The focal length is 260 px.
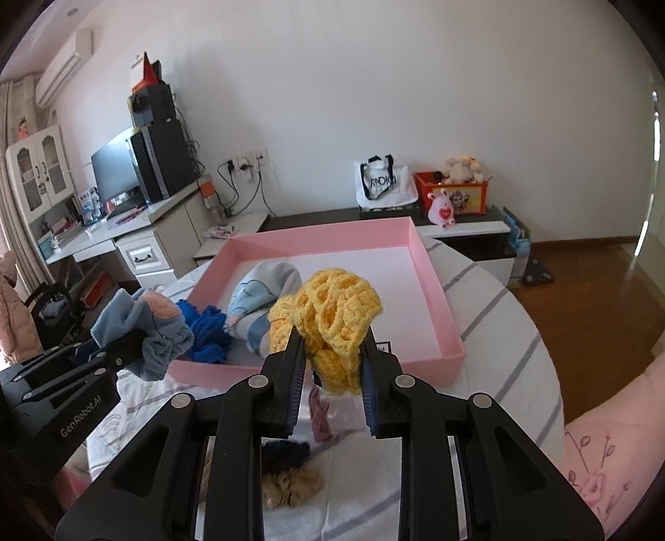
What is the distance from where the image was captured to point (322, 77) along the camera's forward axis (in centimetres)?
99.8

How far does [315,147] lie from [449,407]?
4.379 ft

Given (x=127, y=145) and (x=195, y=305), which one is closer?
(x=195, y=305)

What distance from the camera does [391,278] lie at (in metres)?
0.335

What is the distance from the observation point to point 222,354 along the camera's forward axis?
0.775 feet

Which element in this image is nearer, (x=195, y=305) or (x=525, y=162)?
(x=195, y=305)

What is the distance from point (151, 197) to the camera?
41.44 inches

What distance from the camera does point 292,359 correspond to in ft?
0.283

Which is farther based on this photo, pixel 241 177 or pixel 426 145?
pixel 241 177

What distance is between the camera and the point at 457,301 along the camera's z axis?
0.275 m

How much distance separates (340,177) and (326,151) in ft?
0.534

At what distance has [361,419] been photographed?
17.5 cm

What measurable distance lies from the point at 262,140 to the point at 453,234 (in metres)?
1.059

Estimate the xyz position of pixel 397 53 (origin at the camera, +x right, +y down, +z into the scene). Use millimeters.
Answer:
(333, -1043, 884)

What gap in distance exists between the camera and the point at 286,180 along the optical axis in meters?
1.333

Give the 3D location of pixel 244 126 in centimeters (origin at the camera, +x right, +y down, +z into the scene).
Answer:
(-44.9, -75.5, 116.0)

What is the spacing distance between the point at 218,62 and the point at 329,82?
618 millimetres

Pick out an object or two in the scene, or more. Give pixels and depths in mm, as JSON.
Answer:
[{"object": "tan scrunchie", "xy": [291, 487], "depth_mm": 129}, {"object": "pale blue printed cloth", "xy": [262, 291], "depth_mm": 238}, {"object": "dark blue scrunchie", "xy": [285, 456], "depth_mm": 142}]
